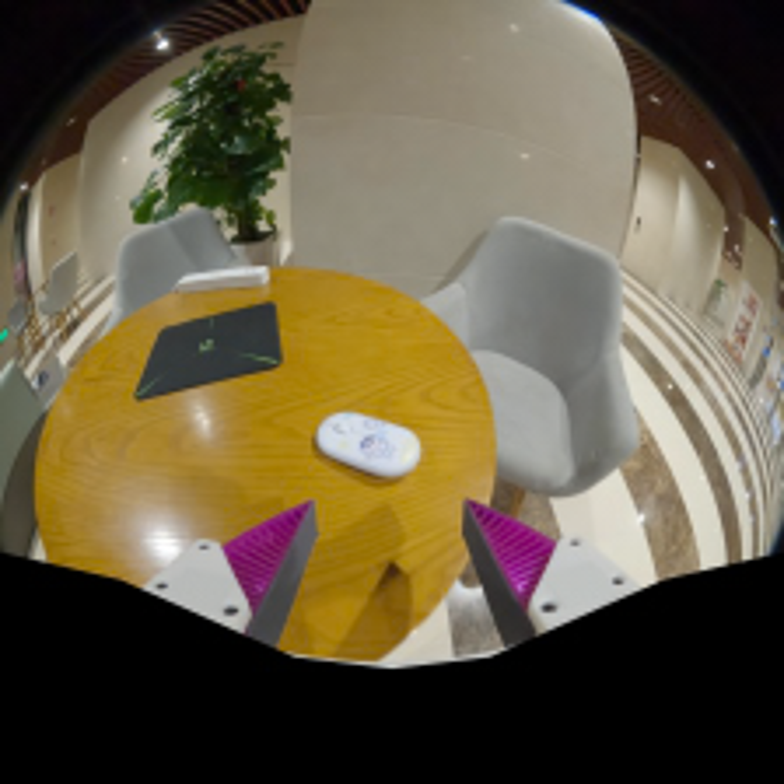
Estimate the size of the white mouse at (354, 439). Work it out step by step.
True size ≈ 10.5 cm
Endpoints: (318, 429), (419, 459)
Apparent size = √((419 − 318)² + (459 − 429)²) = 105 px
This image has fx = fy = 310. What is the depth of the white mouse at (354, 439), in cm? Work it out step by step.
Depth = focal length × true size ÷ apparent size = 310 × 10.5 ÷ 105 = 31.0 cm
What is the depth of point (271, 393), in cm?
36.2
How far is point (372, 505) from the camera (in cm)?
26.7
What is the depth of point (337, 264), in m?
1.04
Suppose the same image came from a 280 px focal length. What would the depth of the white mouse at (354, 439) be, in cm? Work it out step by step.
Depth = focal length × true size ÷ apparent size = 280 × 10.5 ÷ 105 = 28.0 cm
